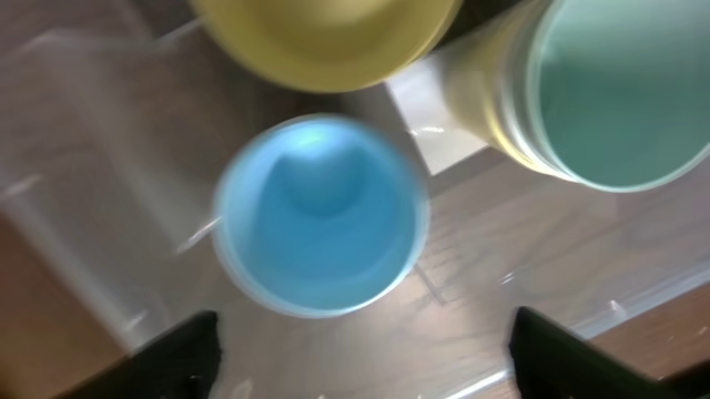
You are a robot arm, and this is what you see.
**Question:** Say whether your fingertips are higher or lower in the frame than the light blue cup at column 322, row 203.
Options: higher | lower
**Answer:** lower

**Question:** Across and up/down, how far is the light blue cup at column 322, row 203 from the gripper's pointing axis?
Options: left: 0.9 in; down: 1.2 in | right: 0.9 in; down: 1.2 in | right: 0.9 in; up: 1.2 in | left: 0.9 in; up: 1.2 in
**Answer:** left: 0.9 in; down: 1.2 in

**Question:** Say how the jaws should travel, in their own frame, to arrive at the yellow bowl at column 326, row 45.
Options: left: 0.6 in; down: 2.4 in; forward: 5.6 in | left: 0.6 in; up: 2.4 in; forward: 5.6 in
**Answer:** left: 0.6 in; up: 2.4 in; forward: 5.6 in

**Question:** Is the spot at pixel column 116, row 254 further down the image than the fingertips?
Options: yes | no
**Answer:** no

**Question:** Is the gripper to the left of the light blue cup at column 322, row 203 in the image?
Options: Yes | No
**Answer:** No

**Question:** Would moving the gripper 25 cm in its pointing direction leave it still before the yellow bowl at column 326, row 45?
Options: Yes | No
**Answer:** No

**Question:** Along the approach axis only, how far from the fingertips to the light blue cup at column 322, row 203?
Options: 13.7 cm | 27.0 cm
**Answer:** 13.7 cm

